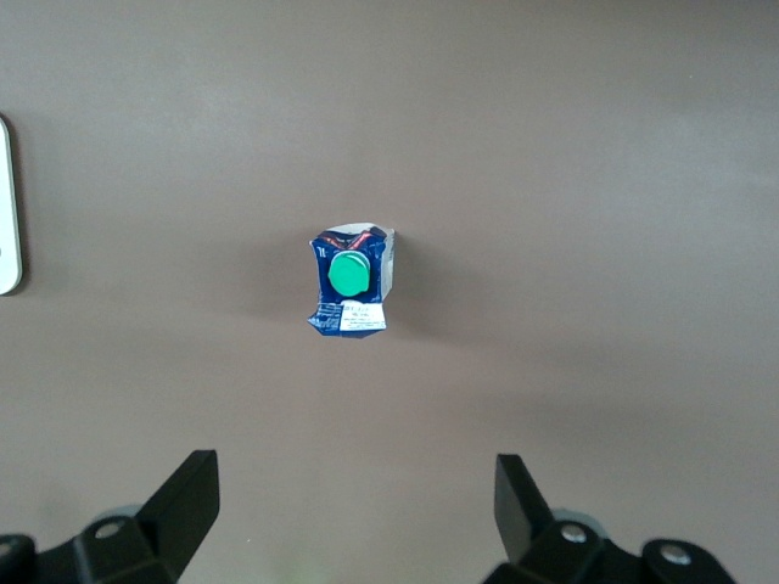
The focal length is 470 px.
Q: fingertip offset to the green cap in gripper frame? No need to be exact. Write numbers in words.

Left: two centimetres / up: six centimetres / forward: nineteen centimetres.

